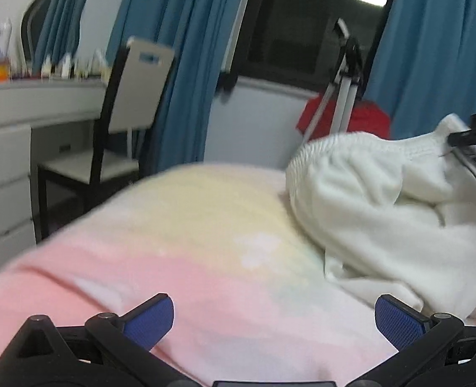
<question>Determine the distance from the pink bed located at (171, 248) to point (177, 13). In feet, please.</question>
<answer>Roughly 6.1 feet</answer>
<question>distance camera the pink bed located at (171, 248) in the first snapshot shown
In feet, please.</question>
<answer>Roughly 1.0 feet</answer>
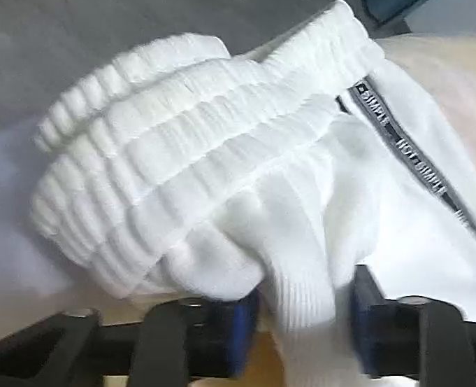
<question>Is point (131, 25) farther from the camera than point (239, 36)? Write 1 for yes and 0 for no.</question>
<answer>0</answer>
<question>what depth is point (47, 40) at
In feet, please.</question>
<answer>Roughly 3.3 feet</answer>
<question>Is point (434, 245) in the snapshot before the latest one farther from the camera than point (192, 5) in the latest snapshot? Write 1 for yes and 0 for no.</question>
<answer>0</answer>
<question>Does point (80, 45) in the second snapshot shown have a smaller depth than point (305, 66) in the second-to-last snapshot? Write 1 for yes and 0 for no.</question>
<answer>1</answer>
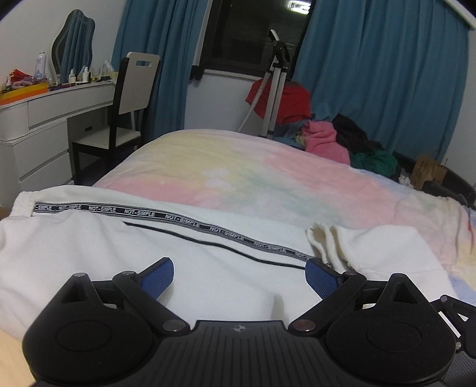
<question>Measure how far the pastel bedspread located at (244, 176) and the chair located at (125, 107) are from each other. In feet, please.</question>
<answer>Roughly 3.4 feet</answer>
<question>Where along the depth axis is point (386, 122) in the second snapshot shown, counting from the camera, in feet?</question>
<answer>Roughly 1.0 feet</answer>
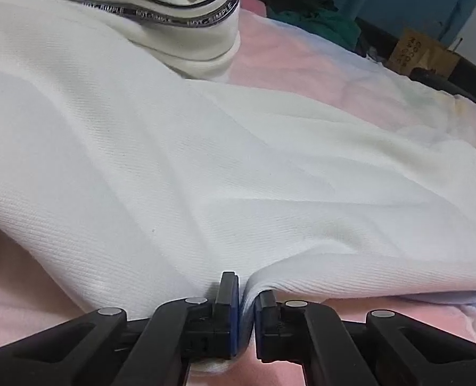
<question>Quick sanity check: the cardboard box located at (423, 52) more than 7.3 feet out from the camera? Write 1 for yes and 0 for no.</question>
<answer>0</answer>
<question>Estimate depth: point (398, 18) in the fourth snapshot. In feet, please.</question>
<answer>Roughly 6.3 feet</answer>
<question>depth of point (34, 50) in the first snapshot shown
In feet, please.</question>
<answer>Roughly 3.9 feet</answer>
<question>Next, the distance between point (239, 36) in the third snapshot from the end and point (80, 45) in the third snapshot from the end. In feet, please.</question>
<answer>Roughly 1.6 feet</answer>
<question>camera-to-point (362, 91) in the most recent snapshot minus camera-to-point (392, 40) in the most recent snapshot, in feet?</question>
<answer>Roughly -4.3 feet</answer>
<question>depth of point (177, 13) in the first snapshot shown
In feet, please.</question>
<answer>Roughly 5.6 feet</answer>
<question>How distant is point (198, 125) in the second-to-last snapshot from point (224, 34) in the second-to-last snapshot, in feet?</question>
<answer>Roughly 2.9 feet</answer>
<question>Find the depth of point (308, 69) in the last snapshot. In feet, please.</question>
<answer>Roughly 1.8 feet</answer>
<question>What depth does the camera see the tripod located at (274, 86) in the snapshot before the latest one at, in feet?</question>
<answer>Roughly 3.6 feet</answer>
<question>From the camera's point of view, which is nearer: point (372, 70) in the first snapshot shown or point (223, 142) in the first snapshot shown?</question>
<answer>Point (372, 70) in the first snapshot shown</answer>
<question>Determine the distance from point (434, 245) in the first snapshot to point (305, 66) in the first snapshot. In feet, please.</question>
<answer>Roughly 5.6 feet</answer>
